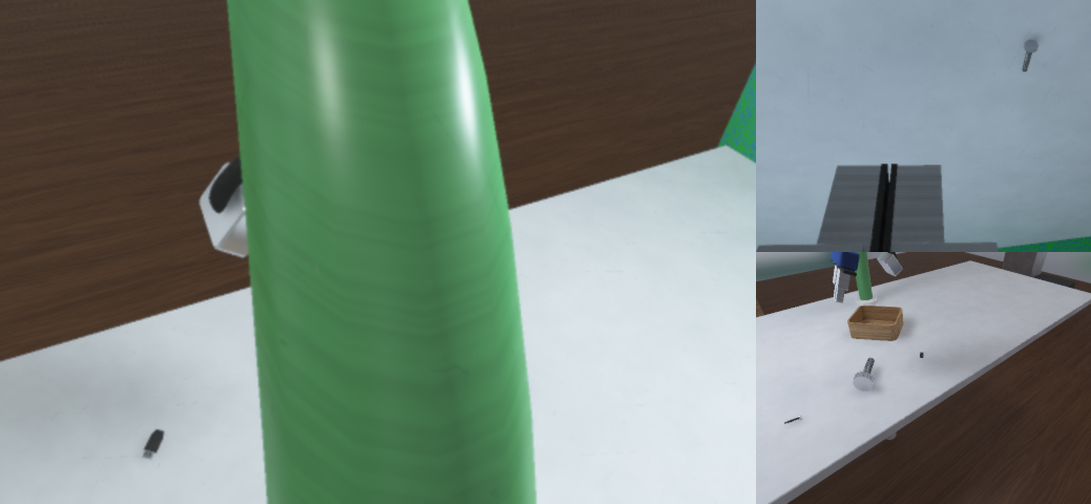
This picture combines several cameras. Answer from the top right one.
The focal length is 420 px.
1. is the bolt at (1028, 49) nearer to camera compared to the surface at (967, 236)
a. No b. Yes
b
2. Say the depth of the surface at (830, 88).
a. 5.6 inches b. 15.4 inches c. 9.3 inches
b
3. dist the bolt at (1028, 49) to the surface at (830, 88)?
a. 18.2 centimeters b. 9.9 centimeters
a
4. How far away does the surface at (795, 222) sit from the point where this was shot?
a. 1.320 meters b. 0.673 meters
b
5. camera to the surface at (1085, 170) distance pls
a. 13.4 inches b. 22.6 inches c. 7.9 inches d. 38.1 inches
b
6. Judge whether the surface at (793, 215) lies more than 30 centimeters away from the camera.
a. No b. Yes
b
